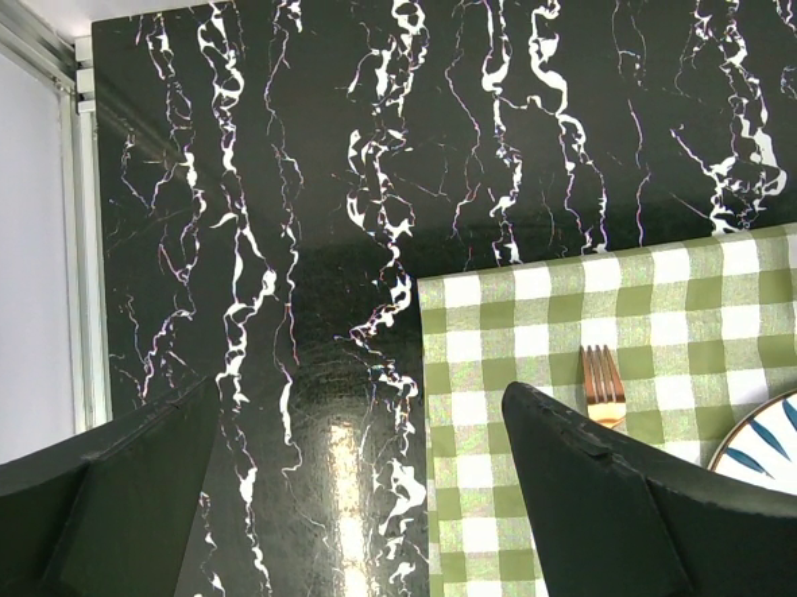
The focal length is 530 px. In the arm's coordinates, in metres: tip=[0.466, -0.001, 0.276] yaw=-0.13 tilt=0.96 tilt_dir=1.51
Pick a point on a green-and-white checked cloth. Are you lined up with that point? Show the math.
Green-and-white checked cloth: at (696, 313)
Spot straight below the gripper: (394, 386)
Offset right in the image ≈ 0.221 m
Offset up in the image ≈ 0.057 m
Image right, in the arm's axes = (cos(yaw), sin(yaw)) = (cos(-0.13), sin(-0.13)) = (0.992, -0.130)
Image up, in the arm's axes = (-sin(yaw), cos(yaw)) = (0.130, 0.992)
Move = offset right × image right + offset up × image up = 0.221 × (0.992, -0.130) + 0.057 × (0.130, 0.992) = (0.227, 0.028) m
Target = tip + move = (0.466, -0.001) + (0.227, 0.028) = (0.693, 0.027) m
Length of the move = √(0.227² + 0.028²) = 0.229 m
Lined up (within 0.02 m)? 0.229 ≥ 0.02, so no
